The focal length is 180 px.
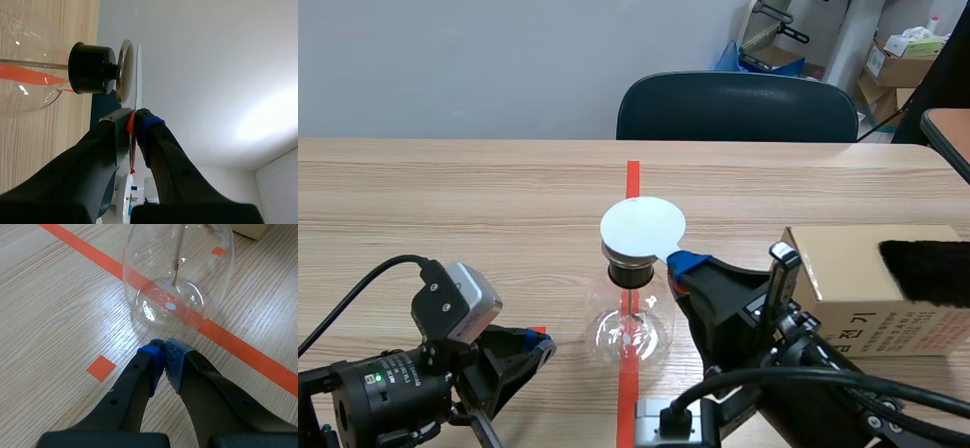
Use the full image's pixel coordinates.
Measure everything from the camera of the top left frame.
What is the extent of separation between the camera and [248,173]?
8.748 ft

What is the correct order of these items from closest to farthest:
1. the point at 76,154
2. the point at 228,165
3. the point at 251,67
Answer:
the point at 76,154 < the point at 251,67 < the point at 228,165

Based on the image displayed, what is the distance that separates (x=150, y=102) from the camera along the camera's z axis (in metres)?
1.54

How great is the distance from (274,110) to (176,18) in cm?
115.6

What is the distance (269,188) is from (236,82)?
1854 millimetres

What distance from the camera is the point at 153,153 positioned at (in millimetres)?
92

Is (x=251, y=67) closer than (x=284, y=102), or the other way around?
(x=251, y=67)

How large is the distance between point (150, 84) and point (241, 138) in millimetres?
1211

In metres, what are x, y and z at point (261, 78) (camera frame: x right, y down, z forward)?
(0.750, -0.223, 1.233)

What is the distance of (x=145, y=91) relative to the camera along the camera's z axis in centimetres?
142.5

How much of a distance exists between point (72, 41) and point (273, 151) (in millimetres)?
2439

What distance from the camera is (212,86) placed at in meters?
1.33

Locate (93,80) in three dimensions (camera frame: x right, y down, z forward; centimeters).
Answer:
(-4.0, -2.1, 12.6)

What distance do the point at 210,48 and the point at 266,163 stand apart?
2076 mm

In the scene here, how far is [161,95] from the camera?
145.3cm

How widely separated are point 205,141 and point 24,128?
1984 millimetres

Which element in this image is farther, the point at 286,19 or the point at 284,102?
the point at 284,102

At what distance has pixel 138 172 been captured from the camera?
264.6 centimetres

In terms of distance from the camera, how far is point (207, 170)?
8.820 feet

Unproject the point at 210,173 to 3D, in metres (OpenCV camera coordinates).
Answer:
(0.865, 0.922, 2.661)

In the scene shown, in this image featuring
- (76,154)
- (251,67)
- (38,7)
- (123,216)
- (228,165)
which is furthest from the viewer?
(228,165)

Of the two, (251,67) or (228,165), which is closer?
(251,67)

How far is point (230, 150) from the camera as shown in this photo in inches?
86.26
